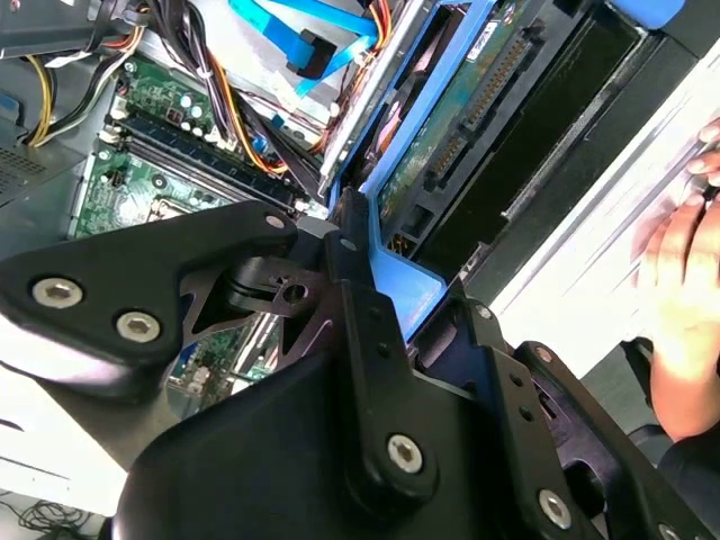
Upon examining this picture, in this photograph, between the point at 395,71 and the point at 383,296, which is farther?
the point at 395,71

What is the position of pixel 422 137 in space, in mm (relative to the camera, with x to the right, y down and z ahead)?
(21, -42, 144)

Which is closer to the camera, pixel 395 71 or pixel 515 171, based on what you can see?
pixel 515 171

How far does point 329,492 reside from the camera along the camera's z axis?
0.06 m

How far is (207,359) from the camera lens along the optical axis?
43.4 cm

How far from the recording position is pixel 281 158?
0.933ft

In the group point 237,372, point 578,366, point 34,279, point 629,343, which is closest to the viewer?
point 34,279

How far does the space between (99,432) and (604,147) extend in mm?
200

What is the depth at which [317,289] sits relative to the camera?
0.376 ft

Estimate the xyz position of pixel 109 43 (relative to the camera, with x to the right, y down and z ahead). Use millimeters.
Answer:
(-155, -139, 275)

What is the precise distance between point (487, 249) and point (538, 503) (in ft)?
0.51

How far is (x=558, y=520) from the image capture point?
0.07m

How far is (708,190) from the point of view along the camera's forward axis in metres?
0.36

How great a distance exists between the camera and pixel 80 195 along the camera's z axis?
0.36 metres

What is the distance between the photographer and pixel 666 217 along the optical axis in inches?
15.50

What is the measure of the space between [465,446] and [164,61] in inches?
13.17

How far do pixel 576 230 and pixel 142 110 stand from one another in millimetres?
373

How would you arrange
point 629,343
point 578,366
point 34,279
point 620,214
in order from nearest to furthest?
1. point 34,279
2. point 620,214
3. point 578,366
4. point 629,343

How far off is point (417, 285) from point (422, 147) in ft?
0.14

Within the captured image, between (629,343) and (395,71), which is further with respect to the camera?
(629,343)

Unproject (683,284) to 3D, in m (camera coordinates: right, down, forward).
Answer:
(0.271, 0.015, 0.368)

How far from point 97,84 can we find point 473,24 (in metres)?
0.29

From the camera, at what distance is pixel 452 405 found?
0.09 metres
